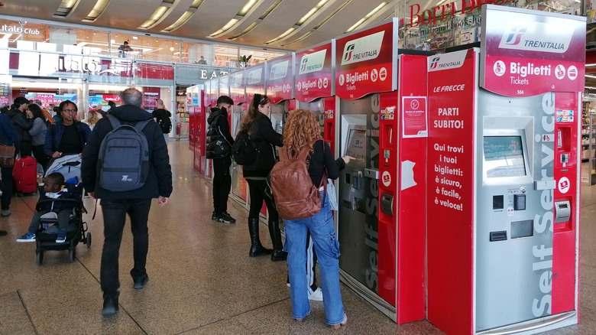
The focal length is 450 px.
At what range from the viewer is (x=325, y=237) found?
2828 millimetres

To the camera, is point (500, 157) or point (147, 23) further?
point (147, 23)

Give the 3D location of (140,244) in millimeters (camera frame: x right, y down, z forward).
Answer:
(-1204, 586, 3439)

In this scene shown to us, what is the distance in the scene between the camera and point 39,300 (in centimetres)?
328

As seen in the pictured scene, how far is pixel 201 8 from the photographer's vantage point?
859 inches

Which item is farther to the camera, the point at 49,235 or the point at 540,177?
the point at 49,235

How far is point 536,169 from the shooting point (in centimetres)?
278

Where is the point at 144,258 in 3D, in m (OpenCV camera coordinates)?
(-1.20, 0.72, 3.54)

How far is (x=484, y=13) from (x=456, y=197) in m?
1.07

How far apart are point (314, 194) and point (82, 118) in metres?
16.9

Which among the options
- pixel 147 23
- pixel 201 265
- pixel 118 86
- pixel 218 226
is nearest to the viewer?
pixel 201 265

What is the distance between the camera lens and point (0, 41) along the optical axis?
52.7ft

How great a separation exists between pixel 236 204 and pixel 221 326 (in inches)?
156

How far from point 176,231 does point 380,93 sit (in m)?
3.22

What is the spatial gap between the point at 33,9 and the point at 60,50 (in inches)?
184

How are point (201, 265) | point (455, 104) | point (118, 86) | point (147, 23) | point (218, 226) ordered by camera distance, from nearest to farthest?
point (455, 104)
point (201, 265)
point (218, 226)
point (118, 86)
point (147, 23)

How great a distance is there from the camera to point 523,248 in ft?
9.14

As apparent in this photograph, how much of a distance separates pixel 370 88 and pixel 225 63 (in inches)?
834

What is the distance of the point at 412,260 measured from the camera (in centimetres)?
297

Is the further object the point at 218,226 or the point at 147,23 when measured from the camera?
the point at 147,23

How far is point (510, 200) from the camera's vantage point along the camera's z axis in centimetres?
271

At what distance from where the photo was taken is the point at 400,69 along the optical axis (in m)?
2.82

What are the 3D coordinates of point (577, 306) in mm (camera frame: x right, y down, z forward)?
(1859, 923, 3000)
